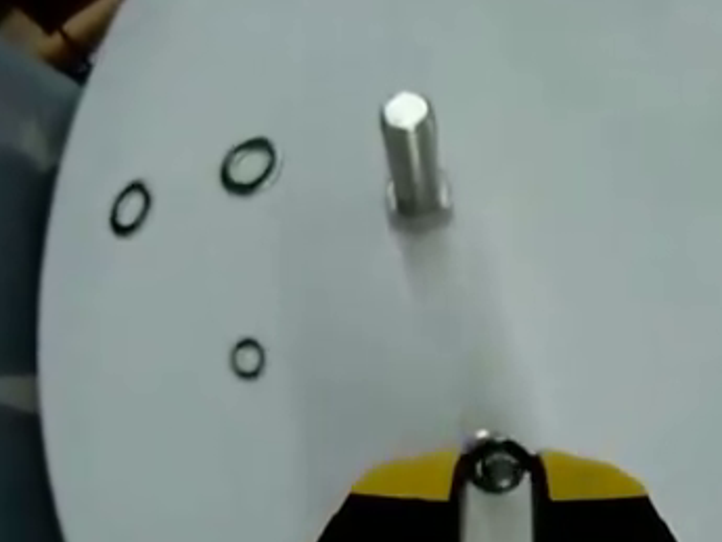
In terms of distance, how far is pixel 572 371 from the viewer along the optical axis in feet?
0.539

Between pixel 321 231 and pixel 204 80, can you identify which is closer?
pixel 321 231

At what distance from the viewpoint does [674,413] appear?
0.147 metres

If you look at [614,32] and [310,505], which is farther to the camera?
[614,32]

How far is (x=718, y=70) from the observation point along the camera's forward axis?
200 mm

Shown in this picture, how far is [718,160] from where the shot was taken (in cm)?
18.0

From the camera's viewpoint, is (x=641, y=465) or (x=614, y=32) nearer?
(x=641, y=465)

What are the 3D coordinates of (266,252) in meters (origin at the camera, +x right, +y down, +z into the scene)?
(-0.045, -0.009, 0.210)

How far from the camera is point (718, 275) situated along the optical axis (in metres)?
0.161

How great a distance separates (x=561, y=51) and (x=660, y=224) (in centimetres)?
12.4

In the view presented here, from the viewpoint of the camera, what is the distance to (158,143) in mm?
253

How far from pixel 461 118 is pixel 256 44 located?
0.154 m

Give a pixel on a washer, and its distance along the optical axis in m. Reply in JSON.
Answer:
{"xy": [494, 467], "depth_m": 0.110}

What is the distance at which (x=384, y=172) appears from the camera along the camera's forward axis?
0.699 feet

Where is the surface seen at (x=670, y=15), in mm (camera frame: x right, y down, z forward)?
(209, -189, 223)

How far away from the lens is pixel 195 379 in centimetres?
19.6

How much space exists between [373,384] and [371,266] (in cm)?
5.1
